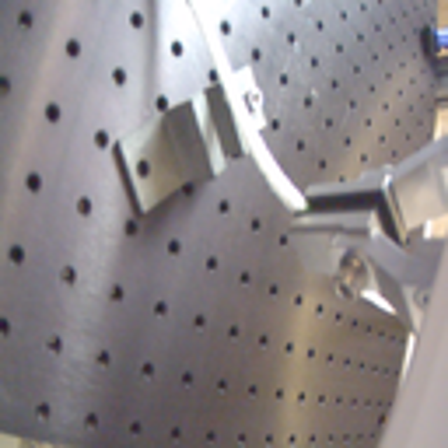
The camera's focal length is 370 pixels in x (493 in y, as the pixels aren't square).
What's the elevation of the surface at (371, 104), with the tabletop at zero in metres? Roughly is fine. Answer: 0.00m
